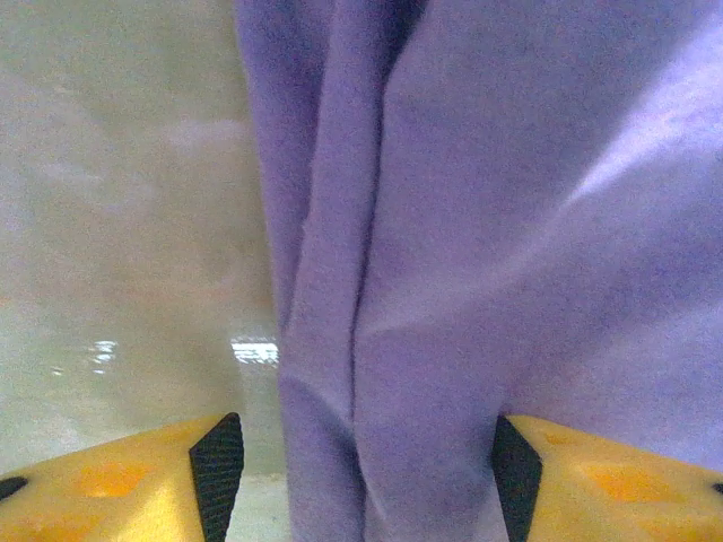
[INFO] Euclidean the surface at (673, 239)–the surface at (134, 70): 101 mm.
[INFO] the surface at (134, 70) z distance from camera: 68 mm.
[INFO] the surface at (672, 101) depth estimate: 74 mm.
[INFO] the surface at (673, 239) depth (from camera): 85 mm.
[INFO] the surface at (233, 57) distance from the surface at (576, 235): 68 mm.
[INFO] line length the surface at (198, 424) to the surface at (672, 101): 102 mm.
